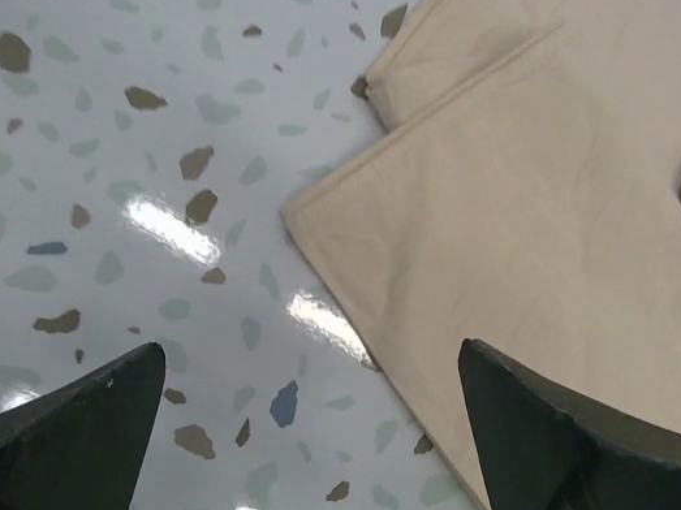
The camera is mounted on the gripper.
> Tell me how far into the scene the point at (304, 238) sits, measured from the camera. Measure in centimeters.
25.5
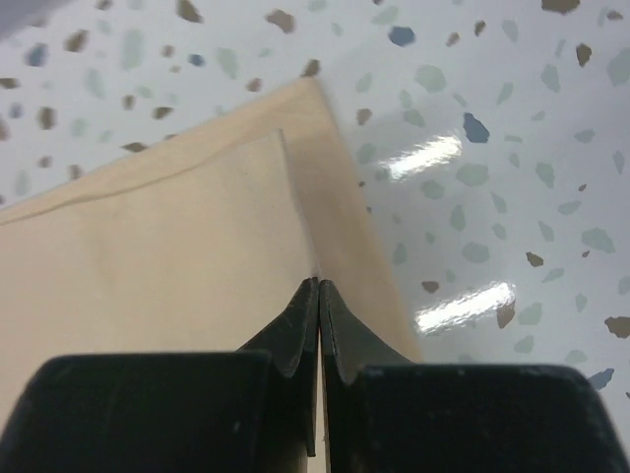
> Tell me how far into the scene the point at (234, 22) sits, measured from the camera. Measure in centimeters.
24.8
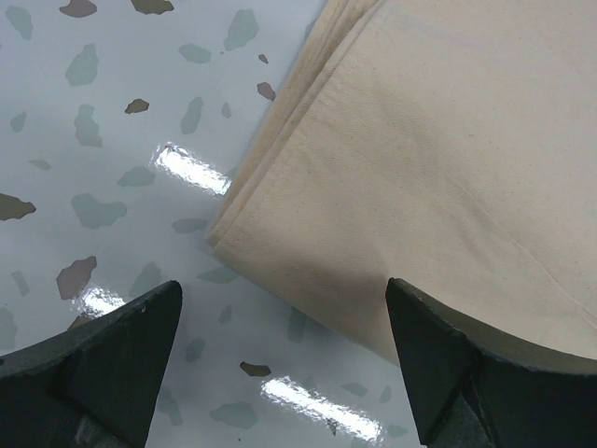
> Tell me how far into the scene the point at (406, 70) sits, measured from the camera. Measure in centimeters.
17.7
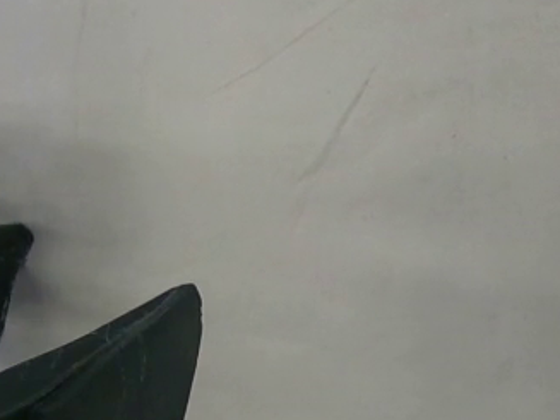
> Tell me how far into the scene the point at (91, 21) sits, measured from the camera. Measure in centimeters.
34.0
